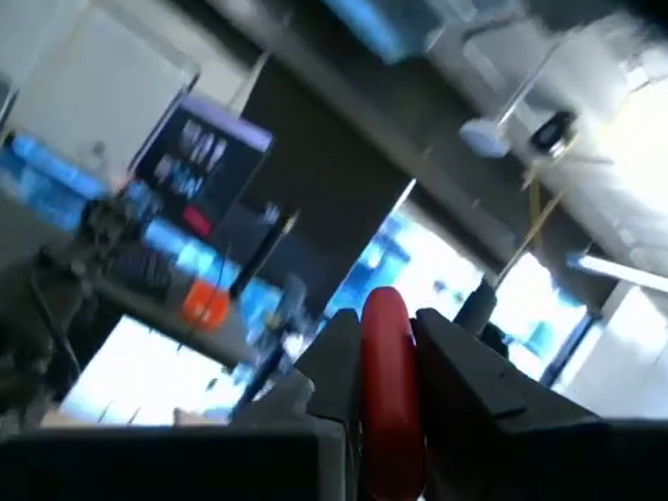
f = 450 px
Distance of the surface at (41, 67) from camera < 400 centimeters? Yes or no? yes
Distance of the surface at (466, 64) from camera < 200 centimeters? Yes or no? no
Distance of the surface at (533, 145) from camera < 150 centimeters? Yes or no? no
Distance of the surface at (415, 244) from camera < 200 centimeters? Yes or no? no
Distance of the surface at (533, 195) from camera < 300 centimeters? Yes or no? no
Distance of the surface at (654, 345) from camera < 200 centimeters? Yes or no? no
